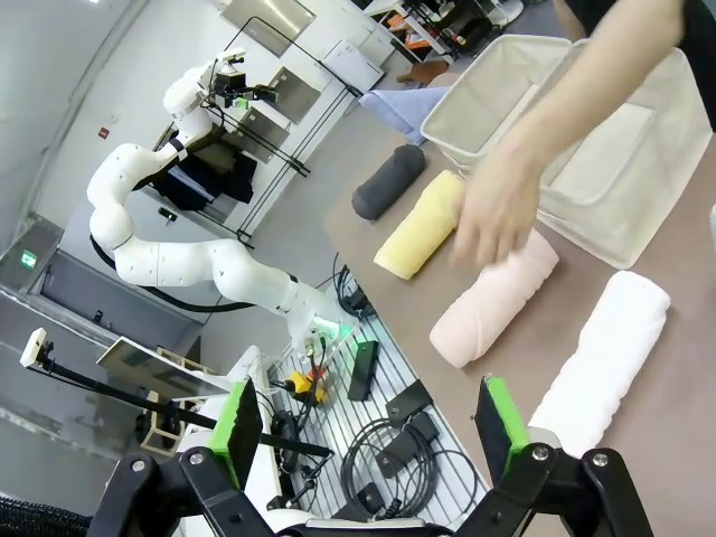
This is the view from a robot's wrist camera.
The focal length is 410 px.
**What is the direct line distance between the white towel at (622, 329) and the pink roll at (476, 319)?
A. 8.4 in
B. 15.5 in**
A

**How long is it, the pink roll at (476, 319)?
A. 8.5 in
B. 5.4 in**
A

